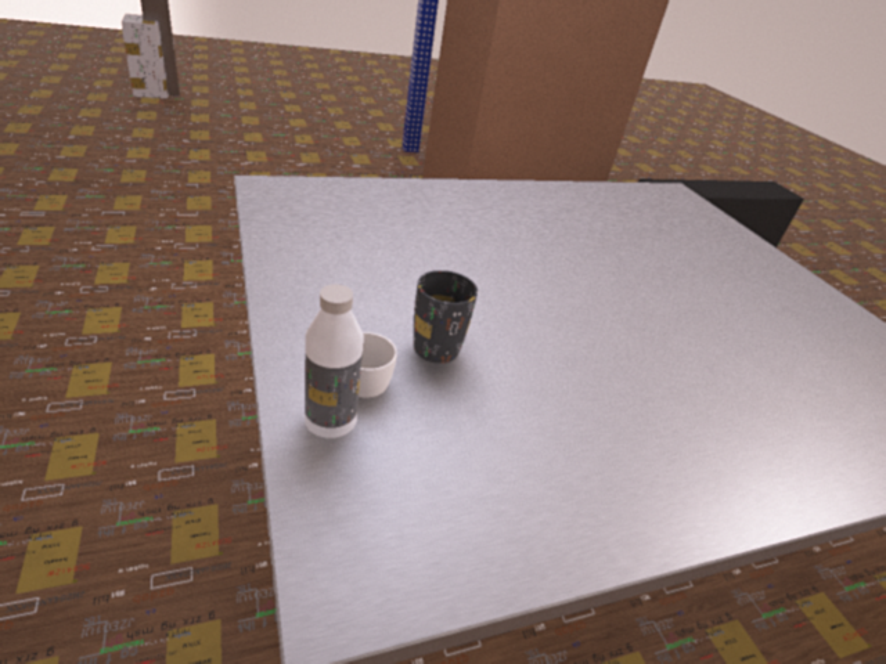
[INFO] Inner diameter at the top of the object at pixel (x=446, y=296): 2.7 inches
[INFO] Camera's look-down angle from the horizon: 37°
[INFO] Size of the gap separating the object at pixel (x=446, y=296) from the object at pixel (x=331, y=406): 4.7 inches
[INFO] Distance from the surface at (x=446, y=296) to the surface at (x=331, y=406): 9.2 inches
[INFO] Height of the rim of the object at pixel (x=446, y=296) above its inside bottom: 3.5 inches
